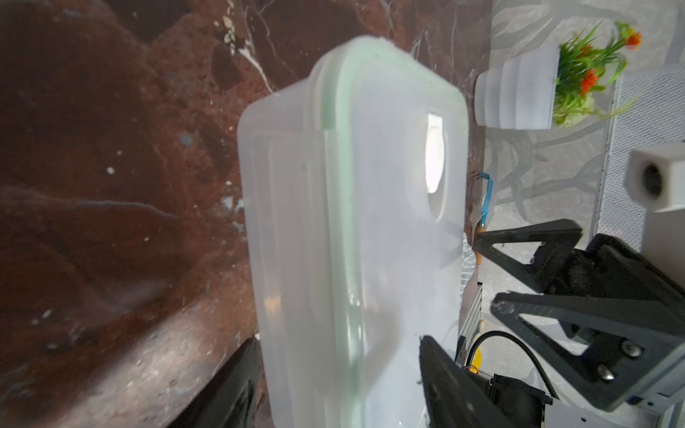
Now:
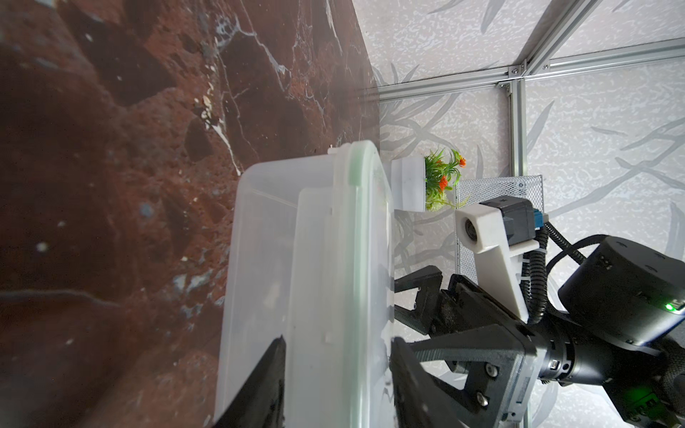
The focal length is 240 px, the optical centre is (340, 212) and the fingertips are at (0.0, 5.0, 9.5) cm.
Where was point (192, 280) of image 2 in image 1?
[239, 201]
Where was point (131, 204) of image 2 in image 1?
[171, 135]
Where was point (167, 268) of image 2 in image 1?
[214, 190]
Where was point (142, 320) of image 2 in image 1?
[199, 229]
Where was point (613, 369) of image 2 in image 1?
out of view
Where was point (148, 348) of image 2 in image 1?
[209, 251]
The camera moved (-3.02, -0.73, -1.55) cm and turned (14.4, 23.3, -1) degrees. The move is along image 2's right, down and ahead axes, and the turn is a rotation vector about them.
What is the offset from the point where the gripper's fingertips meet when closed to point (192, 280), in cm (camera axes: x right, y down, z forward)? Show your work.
Match in image 1: (239, 201)
Lens distortion: small
With the camera's turn undone = (239, 201) rotated by (-14.4, -23.3, 1) degrees = (85, 266)
Shift in x = 85 - 192 = -107 px
Pixels from centre = 85 - 340 = -255 px
Depth = (focal length * move right - pixels from centre * move ahead) / shift = (240 * (-3.02) - (-255) * (-1.55)) / (-107) = (-724.8 - 395.25) / (-107) = -1120.05 / (-107) = 10.5 cm
Right of the camera ≈ -6.5 cm
Down from the camera ≈ 2.8 cm
Offset = (right, down, depth) - fingertips = (-6.5, 2.8, 10.5) - (0.0, 5.0, 9.5) = (-6.5, -2.2, 1.0) cm
If I closed now, would that point be between the fingertips? no
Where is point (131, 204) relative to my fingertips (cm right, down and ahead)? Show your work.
Match in image 1: (171, 135)
Lens distortion: small
With the camera's turn undone = (171, 135) rotated by (-14.4, -23.3, 1) degrees = (-24, 171)
Shift in x = -24 - 131 = -155 px
Pixels from centre = -24 - 340 = -364 px
Depth = (focal length * move right - pixels from centre * move ahead) / shift = (240 * (-3.02) - (-364) * (-1.55)) / (-155) = (-724.8 - 564.2) / (-155) = -1289 / (-155) = 8.3 cm
Right of the camera = (x - centre x) * depth / focal length = (131 - 340) * 8.3 / 240 = -7.2 cm
Down from the camera = (y - centre y) * depth / focal length = (204 - 212) * 8.3 / 240 = -0.3 cm
Offset = (right, down, depth) - fingertips = (-7.2, -0.3, 8.3) - (0.0, 5.0, 9.5) = (-7.2, -5.3, -1.2) cm
If I closed now, would that point be between the fingertips? no
